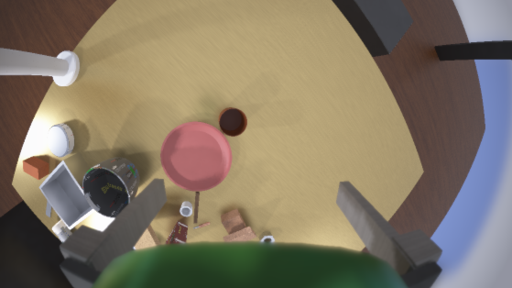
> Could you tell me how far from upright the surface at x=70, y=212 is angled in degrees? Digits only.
0
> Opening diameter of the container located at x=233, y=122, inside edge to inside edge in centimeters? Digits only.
6
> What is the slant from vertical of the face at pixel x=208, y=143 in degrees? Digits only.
90
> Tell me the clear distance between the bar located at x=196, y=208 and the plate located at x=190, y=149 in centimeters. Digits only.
1
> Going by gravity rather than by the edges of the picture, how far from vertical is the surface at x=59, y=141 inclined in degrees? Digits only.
90
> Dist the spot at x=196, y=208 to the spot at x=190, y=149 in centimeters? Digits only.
16
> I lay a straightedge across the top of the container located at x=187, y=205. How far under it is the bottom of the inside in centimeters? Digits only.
3
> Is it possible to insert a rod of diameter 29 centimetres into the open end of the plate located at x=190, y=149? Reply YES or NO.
NO
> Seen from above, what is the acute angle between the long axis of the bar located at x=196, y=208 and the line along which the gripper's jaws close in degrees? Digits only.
81
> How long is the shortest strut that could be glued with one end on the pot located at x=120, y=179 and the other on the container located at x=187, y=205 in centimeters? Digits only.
11
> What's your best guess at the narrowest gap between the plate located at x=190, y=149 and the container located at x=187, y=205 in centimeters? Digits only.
4
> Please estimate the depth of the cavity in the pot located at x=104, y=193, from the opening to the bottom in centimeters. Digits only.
10
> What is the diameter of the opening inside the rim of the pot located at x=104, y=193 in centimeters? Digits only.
11
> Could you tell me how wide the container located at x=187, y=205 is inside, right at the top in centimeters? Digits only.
2
